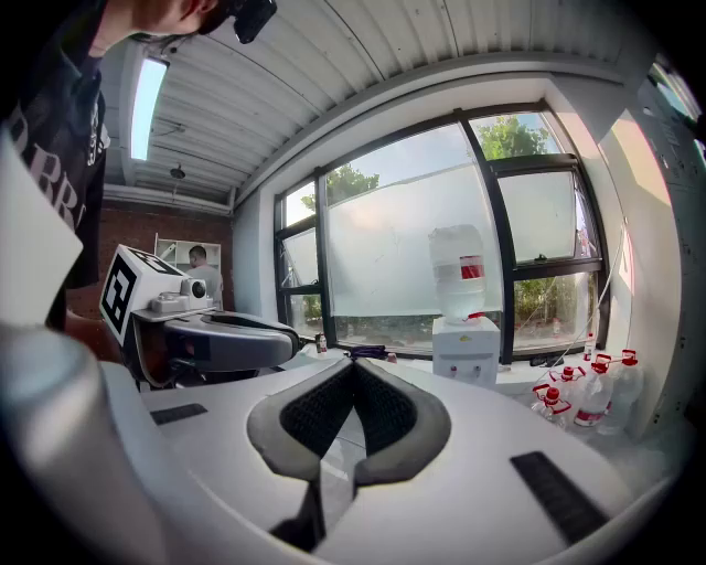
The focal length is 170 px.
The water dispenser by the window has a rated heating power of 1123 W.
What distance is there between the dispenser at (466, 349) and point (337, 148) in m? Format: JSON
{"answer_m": 2.18}
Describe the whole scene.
A fisheye camera looks over a pale gripper with dark padded jaws towards a large black-framed window in a room with a ribbed ceiling. A white water dispenser with a big clear bottle on top stands by the window, with several red-capped water bottles to its right. On the left, a person in a dark printed shirt is close to the camera near a second gripper with a black and white marker, and another person is further back.
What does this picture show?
It shows a gripper's view of a room with a large window, a water dispenser, bottles of water and two people.
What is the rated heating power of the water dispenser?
The water dispenser's rated heating power is 1123 W.
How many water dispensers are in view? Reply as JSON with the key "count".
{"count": 1}
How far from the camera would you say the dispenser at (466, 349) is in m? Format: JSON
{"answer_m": 0.63}
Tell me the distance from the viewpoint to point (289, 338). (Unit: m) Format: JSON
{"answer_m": 0.12}
